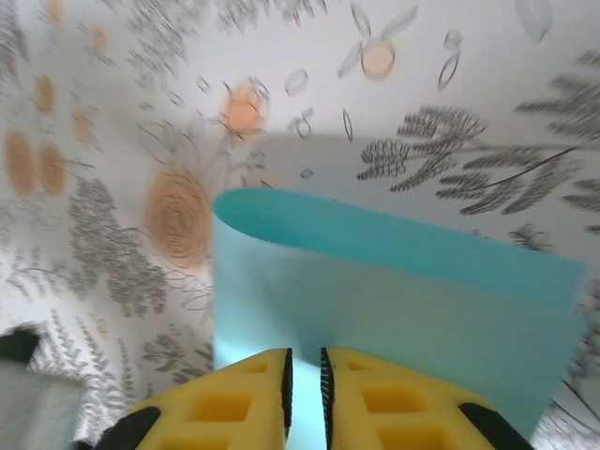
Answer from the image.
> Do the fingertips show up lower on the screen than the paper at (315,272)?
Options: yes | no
yes
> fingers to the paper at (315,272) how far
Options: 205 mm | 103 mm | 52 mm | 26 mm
26 mm
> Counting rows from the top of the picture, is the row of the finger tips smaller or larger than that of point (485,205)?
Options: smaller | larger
larger
